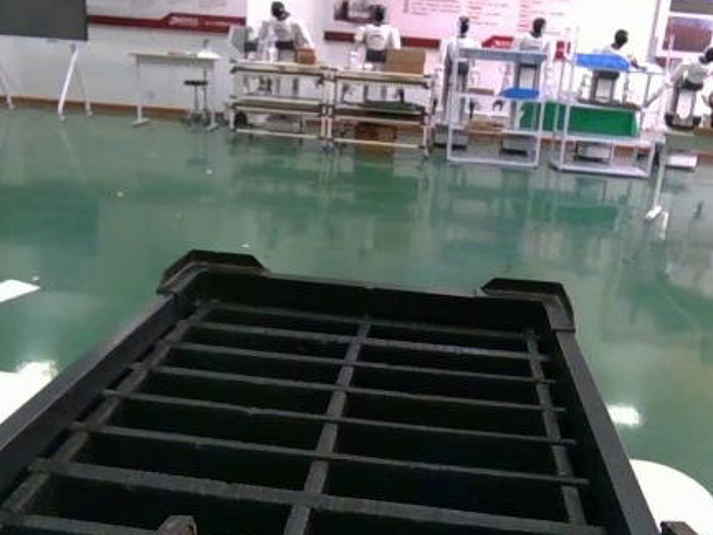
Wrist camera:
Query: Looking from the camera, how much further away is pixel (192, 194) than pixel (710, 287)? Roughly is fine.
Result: about 1.3 meters
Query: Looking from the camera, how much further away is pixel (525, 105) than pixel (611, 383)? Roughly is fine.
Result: about 4.3 meters
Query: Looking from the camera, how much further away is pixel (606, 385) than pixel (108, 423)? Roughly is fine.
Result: about 1.9 meters
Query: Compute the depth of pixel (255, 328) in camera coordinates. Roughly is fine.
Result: about 0.6 meters
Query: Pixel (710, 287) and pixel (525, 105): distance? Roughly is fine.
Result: about 3.6 meters
